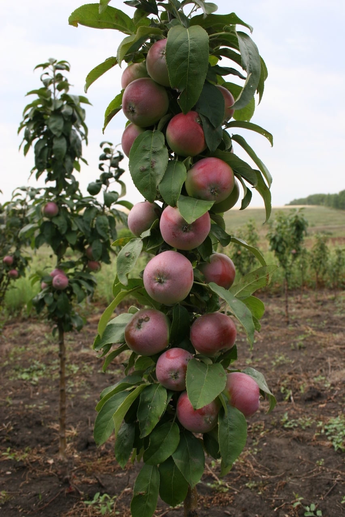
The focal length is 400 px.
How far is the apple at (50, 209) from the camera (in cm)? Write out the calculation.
Endpoints: (50, 201), (50, 218)
Physical size ~ 11.4 cm
Size in pixels = 218 - 201 = 17 px
Distance = focal length * physical size / size in pixels = 400 * 11.4 / 17 = 268.2 cm
